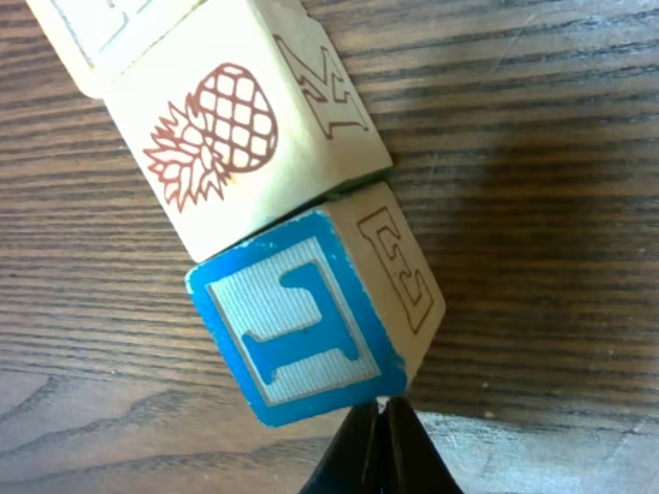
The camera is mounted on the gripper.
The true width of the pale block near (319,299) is 1.6 inches.
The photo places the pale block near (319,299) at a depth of 2.8 inches.
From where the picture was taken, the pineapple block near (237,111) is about 2.6 inches away.
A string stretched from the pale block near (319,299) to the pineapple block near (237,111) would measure 1.2 inches.
